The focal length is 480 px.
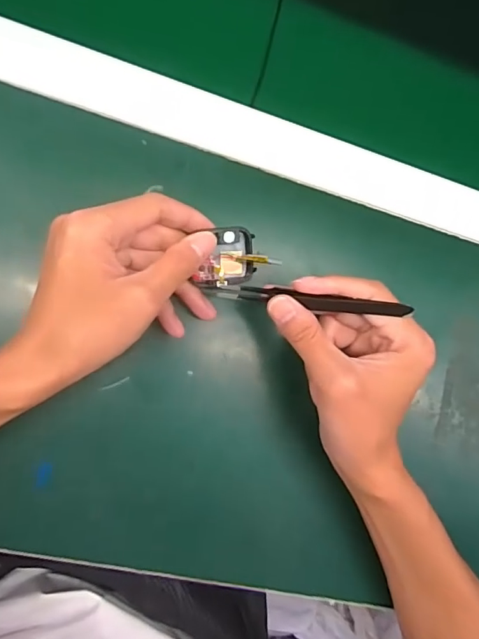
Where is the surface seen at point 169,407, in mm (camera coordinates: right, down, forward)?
(-52, 66, 356)

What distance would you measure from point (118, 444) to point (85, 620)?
18.9 cm

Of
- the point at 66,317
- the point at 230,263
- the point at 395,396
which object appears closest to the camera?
the point at 66,317

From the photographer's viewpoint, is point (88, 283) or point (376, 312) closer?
point (88, 283)

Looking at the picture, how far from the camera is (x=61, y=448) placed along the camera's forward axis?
13.00 inches

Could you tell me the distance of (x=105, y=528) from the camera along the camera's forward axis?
333mm

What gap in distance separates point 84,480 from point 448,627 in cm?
27.0

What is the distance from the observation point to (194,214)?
0.304m

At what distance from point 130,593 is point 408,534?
0.257 metres

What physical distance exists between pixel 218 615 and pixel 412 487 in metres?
0.228

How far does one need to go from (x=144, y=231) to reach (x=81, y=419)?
0.141 meters

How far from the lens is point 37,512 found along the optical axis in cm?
32.2

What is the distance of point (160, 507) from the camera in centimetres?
34.6

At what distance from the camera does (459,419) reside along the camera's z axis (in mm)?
386

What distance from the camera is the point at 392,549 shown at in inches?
12.73

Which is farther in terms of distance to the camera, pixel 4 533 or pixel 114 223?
pixel 4 533

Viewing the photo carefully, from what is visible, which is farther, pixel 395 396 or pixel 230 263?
pixel 230 263

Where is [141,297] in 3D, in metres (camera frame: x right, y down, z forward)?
(-0.056, -0.012, 0.270)

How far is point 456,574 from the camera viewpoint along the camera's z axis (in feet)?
1.058

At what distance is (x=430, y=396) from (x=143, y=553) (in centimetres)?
24.9

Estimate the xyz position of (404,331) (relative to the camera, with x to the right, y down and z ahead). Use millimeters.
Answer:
(101, 8, 292)

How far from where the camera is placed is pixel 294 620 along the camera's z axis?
2.791ft

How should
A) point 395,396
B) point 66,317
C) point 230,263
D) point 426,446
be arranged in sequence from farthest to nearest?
point 426,446 → point 230,263 → point 395,396 → point 66,317
